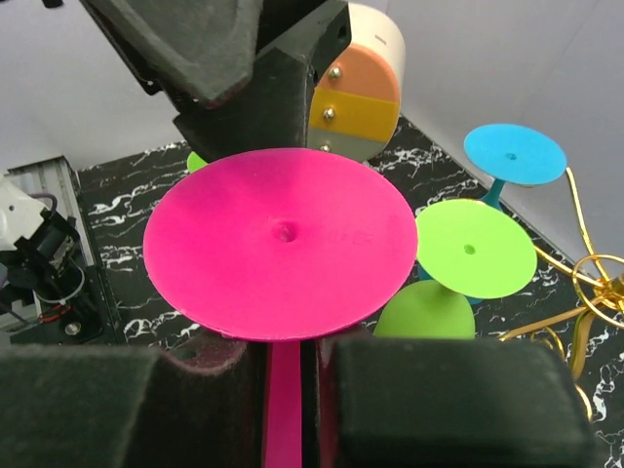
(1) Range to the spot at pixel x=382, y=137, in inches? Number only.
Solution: 26.7
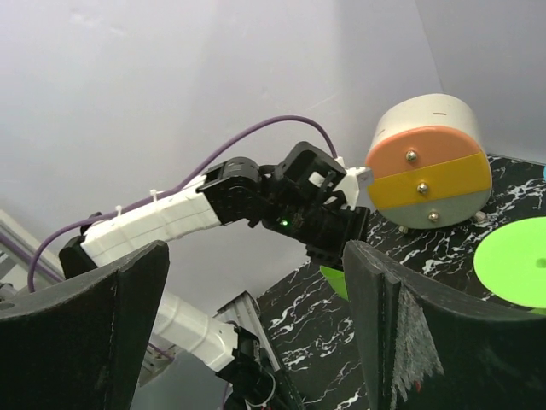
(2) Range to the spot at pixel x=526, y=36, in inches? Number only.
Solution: 24.9
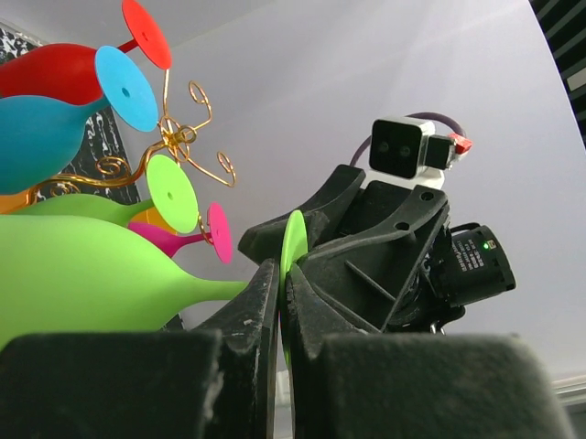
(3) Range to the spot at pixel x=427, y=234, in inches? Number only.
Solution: 8.7
